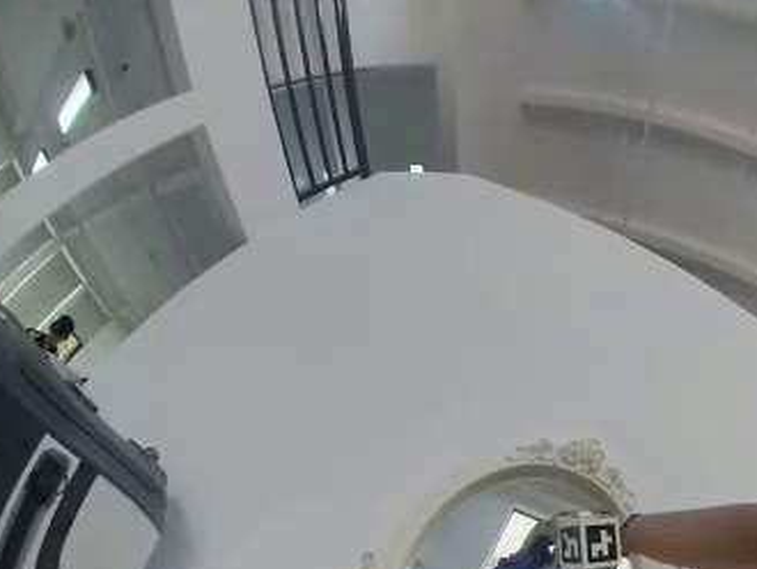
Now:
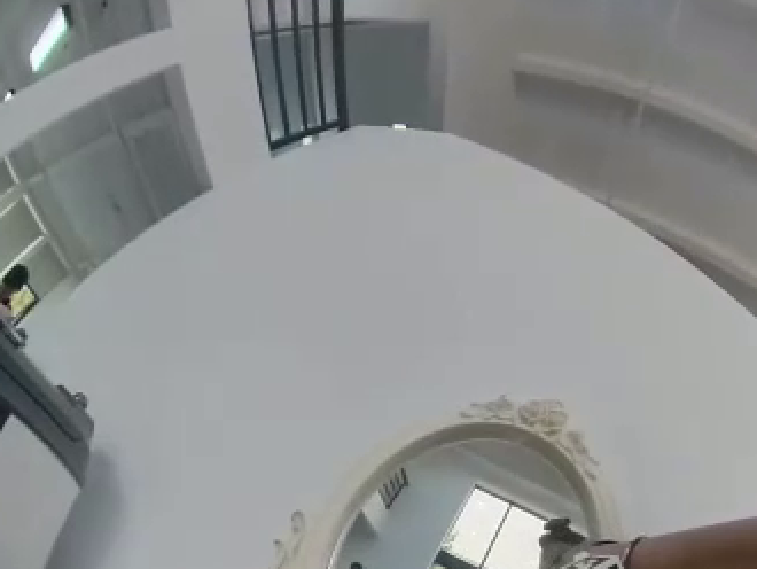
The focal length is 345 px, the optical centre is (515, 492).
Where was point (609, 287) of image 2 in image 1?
[631, 321]
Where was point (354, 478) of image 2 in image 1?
[416, 519]
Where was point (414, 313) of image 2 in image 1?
[454, 362]
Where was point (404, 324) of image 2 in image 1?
[447, 374]
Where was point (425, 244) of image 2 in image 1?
[457, 293]
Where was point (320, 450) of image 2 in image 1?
[381, 497]
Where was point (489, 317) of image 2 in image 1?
[523, 362]
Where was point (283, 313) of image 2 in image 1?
[333, 368]
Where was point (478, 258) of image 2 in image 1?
[507, 303]
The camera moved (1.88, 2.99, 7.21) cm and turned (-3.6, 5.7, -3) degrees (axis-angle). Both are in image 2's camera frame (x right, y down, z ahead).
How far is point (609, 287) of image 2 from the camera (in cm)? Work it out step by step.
In image 1: (631, 321)
Lens distortion: too large to triangulate
Depth by eye: about 102.1 cm
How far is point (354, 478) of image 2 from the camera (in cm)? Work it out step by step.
In image 1: (416, 519)
Lens distortion: too large to triangulate
Depth by eye: about 59.4 cm
